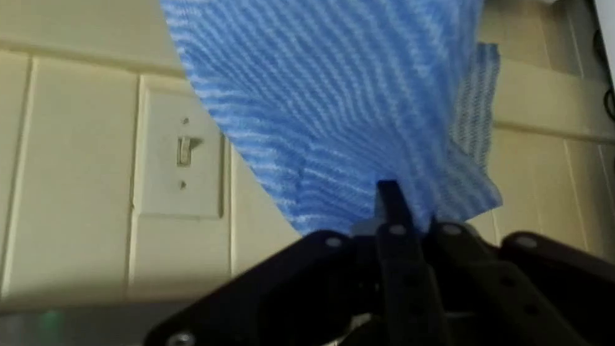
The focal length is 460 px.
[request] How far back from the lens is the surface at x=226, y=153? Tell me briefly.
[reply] Seen from the camera, the surface at x=226, y=153 lies at a depth of 420 millimeters.
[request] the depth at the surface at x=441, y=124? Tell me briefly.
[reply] The range from the camera to the surface at x=441, y=124 is 158 millimeters.
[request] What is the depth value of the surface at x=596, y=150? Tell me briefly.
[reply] The camera is separated from the surface at x=596, y=150 by 679 millimeters.
